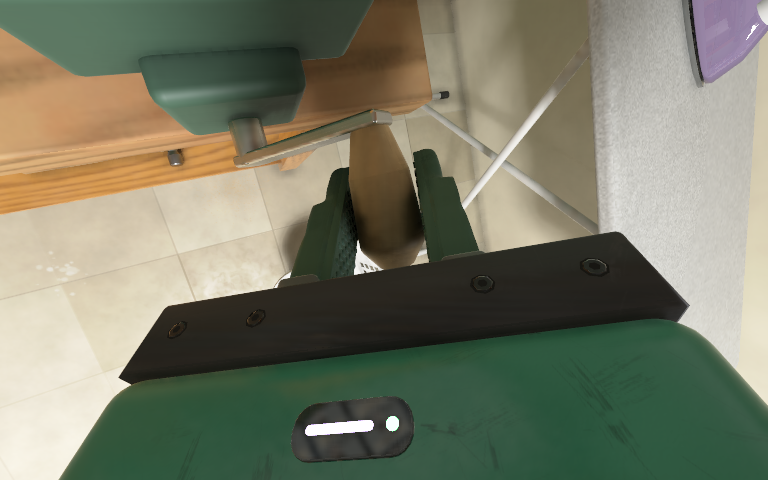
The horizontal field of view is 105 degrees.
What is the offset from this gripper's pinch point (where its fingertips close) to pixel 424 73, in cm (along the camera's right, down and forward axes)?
(3.2, -10.3, 9.1)

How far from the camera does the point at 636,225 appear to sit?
16.83 inches

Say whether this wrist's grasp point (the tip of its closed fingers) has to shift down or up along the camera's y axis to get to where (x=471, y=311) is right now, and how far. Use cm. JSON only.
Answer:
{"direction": "down", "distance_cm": 4.5}

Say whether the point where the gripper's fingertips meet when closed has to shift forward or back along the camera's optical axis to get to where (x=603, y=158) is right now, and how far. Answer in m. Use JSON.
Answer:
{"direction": "forward", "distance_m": 0.253}

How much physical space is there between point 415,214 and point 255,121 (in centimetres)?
9.4

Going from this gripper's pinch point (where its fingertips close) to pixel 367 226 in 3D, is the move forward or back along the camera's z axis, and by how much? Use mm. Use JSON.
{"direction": "back", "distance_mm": 32}

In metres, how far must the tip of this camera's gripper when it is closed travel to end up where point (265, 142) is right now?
0.064

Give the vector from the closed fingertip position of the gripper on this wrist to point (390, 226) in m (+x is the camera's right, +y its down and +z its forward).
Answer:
(0.002, 0.027, -0.034)

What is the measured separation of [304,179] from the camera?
1.090m

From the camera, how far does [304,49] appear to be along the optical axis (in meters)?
0.128

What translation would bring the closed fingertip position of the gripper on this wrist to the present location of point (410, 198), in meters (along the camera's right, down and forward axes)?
(0.010, 0.015, -0.031)

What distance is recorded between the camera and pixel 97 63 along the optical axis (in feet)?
0.343

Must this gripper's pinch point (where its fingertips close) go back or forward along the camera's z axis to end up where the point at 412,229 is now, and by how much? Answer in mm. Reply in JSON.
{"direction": "back", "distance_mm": 32}

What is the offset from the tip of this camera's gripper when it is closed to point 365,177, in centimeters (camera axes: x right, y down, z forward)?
(-0.8, 0.8, -3.6)

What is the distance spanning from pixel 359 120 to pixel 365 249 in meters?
0.050

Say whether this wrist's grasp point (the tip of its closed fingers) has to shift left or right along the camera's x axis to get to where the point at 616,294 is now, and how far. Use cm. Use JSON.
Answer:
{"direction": "right", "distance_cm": 3.9}

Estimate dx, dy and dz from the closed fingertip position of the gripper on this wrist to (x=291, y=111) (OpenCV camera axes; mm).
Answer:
(-50, -36, 7)

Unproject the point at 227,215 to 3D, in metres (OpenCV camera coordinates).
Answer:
(-0.536, -0.084, 1.013)

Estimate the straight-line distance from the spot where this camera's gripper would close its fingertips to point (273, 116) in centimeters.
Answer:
7.0

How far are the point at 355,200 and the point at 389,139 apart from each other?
2.7 cm
